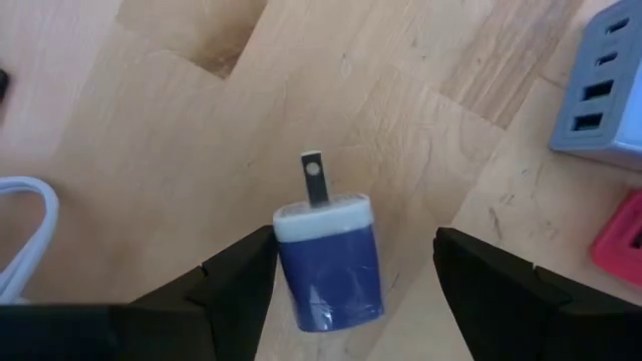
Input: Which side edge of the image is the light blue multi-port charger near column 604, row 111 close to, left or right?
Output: Right.
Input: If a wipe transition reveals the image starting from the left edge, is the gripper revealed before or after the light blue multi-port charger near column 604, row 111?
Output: Before.
